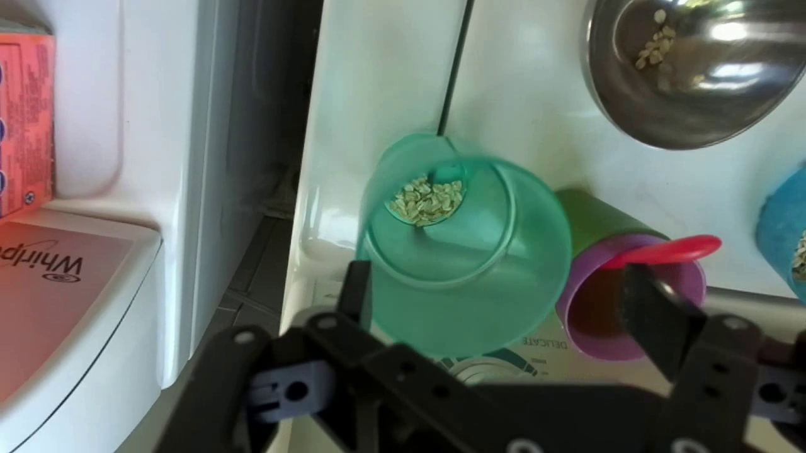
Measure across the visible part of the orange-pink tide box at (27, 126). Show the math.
True size: about 9.9 cm
Edge pixels: (27, 26), (27, 210)
Size in pixels = 210 - 26 = 184 px
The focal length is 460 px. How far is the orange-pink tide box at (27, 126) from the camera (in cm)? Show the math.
Distance from the camera = focal length * true size / size in pixels = 460 * 9.9 / 184 = 24.8 cm
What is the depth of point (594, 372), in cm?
30.3
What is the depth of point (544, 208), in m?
0.205
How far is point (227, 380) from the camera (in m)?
0.093
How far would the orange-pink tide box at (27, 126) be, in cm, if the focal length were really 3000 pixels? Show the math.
Distance from the camera = focal length * true size / size in pixels = 3000 * 9.9 / 184 = 161.4 cm
